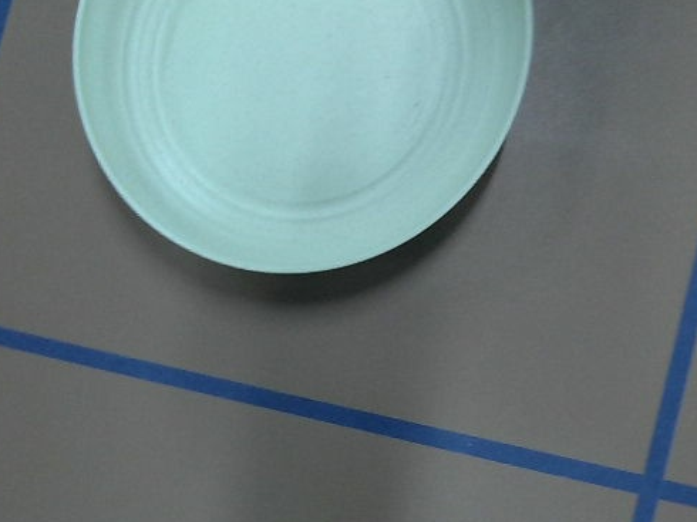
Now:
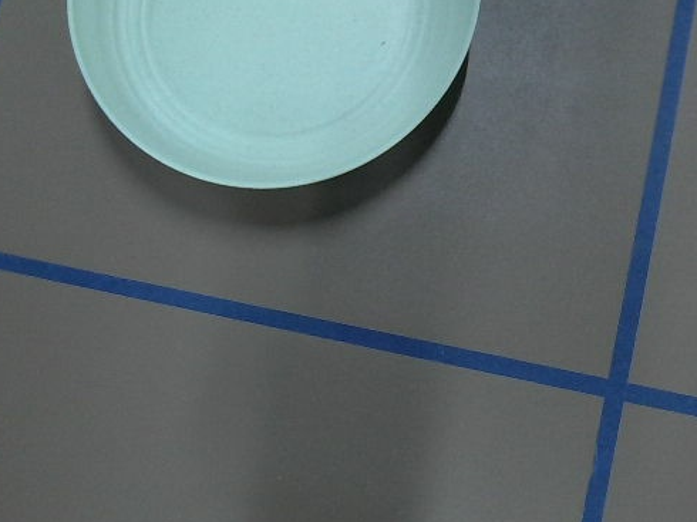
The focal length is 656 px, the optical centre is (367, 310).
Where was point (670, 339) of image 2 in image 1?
out of view
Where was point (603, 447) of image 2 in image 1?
out of view
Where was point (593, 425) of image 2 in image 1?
out of view
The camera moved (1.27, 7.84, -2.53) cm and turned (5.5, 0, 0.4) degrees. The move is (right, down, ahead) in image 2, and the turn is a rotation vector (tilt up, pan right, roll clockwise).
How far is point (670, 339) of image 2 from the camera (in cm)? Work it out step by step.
In image 1: out of view, so can't triangulate
Depth ≈ 35.1 cm
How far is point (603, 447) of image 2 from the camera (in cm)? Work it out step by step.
In image 1: out of view, so can't triangulate
Depth ≈ 34.9 cm
